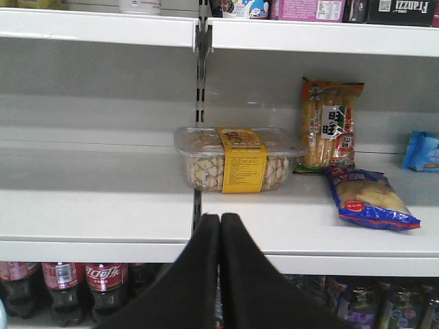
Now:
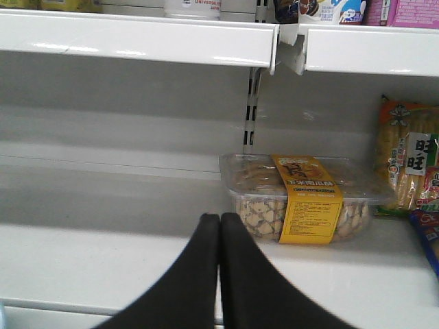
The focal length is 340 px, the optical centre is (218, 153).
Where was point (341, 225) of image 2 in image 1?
[269, 176]
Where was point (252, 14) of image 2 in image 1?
[196, 12]
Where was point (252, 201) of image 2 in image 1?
[198, 160]
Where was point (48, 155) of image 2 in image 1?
[23, 138]
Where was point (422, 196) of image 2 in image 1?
[335, 155]
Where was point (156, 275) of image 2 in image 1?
[123, 217]
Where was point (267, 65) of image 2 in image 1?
[190, 46]
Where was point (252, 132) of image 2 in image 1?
[202, 111]
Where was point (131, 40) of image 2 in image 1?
[96, 29]
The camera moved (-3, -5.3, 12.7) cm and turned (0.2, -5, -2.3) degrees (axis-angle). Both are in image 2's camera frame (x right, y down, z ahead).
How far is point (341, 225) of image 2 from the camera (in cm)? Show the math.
Match in image 1: (269, 176)
Lens distortion: small
With the camera's turn undone = (269, 176) rotated by (-0.2, 5, 2.3) degrees = (299, 180)
Disparity in y = 180 - 225 = -45 px
Pixels from centre = 180 - 153 = 27 px
Depth = (focal length * move down - pixels from centre * move ahead) / disparity = (340 * (-5.3) - 27 * 12.7) / (-45) = (-1802 - 342.9) / (-45) = -2144.9 / (-45) = 47.7 cm
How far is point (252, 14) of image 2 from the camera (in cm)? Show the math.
Match in image 1: (196, 12)
Lens distortion: small
With the camera's turn undone = (196, 12) rotated by (-0.2, 5, 2.3) degrees = (231, 13)
Disparity in x = 231 - 252 = -21 px
Pixels from centre = 231 - 218 = 13 px
Depth = (focal length * move right - pixels from centre * move ahead) / disparity = (340 * (-3) - 13 * 12.7) / (-21) = (-1020 - 165.1) / (-21) = -1185.1 / (-21) = 56.4 cm
